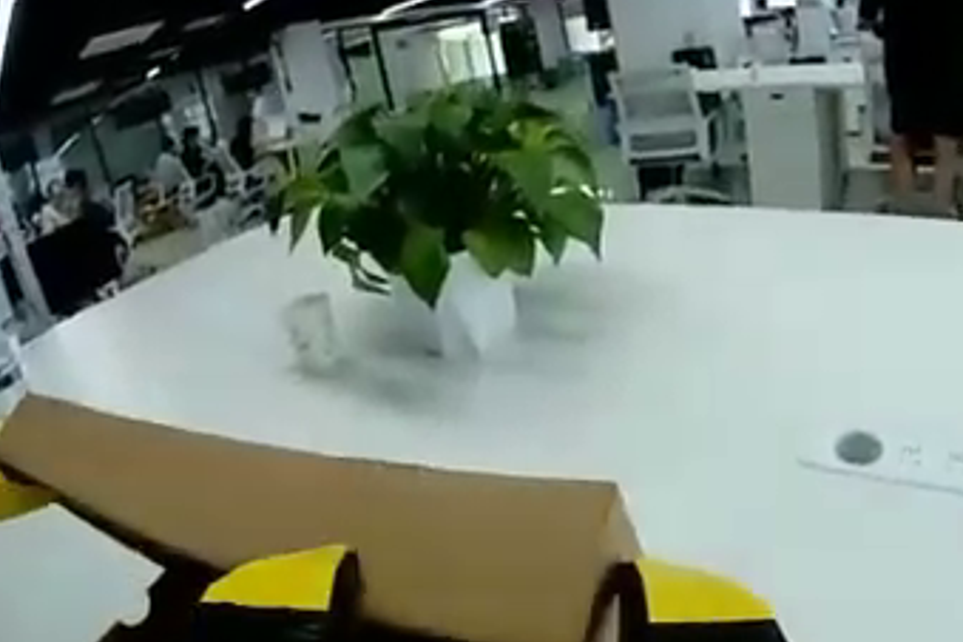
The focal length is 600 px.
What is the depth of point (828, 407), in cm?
45.7
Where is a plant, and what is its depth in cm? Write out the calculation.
Pixel: (444, 203)
Opposite edges: (317, 234), (584, 145)
Size in the image = √((584 - 317)² + (234 - 145)²) = 281 px
Actual size ≈ 30.4 cm
Distance = focal length · actual size / size in the image = 600 · 30.4 / 281 = 64.9 cm
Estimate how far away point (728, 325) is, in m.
0.64
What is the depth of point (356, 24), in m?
5.68
